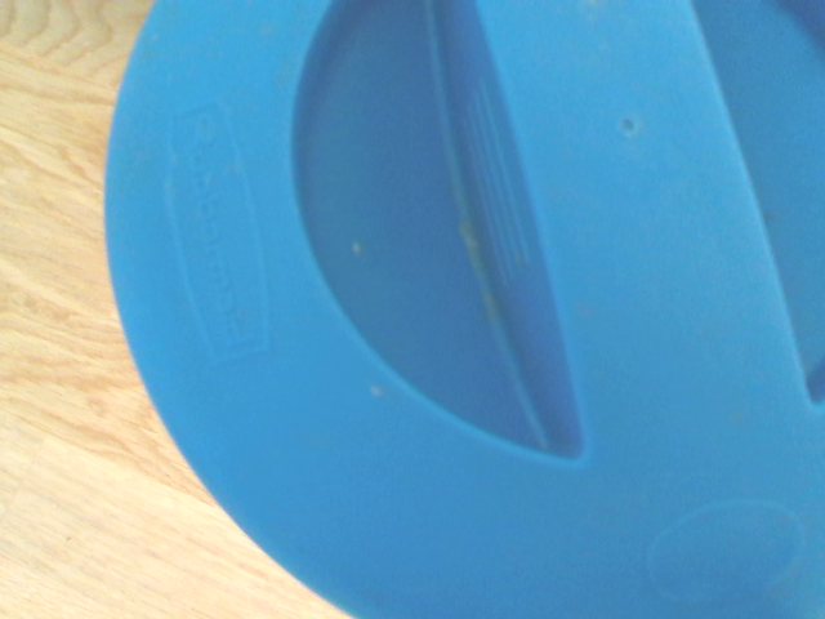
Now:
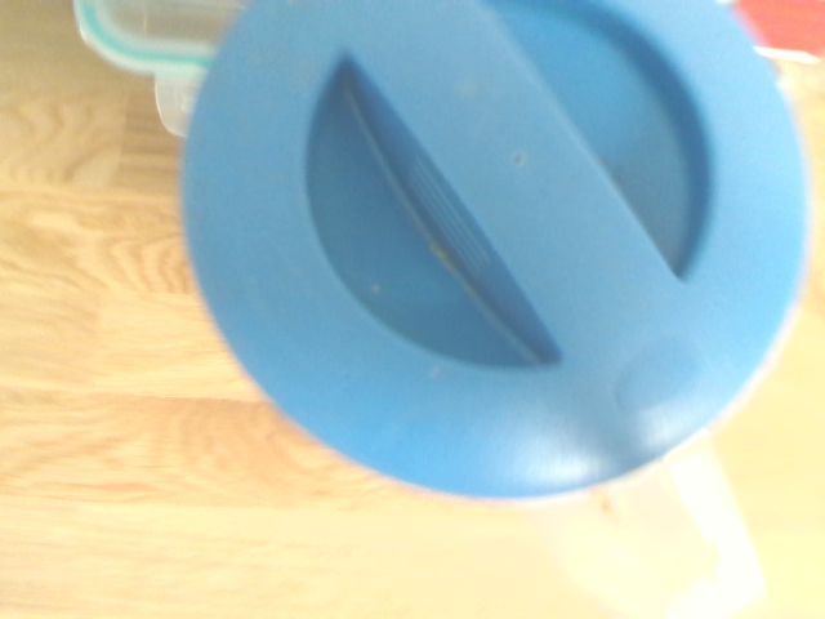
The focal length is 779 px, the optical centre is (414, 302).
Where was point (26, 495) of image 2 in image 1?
[4, 410]
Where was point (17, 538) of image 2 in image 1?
out of view
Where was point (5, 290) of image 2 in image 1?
[63, 193]
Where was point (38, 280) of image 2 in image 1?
[98, 193]
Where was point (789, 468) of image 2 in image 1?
out of view
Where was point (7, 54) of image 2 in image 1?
out of view
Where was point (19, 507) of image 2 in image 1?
out of view
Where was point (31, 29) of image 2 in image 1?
out of view
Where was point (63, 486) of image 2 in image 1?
[44, 414]
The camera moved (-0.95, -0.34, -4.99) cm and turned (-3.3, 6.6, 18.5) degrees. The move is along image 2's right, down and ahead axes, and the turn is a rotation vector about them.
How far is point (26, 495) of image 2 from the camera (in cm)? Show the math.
Match in image 1: (4, 410)
Lens distortion: small
With the camera's turn undone = (4, 410) rotated by (3.3, -6.6, -18.5) degrees = (-58, 517)
Disparity in x = -58 - 26 = -84 px
Pixels from centre = -58 - 414 = -472 px
Depth = (focal length · move right - pixels from centre · move ahead) / disparity = (779 · (-0.95) - (-472) · (-4.99)) / (-84) = (-740.05 - 2355.28) / (-84) = -3095.33 / (-84) = 36.8 cm
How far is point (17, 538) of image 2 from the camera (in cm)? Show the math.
Match in image 1: out of view, so can't triangulate
Depth by eye ≈ 36.1 cm
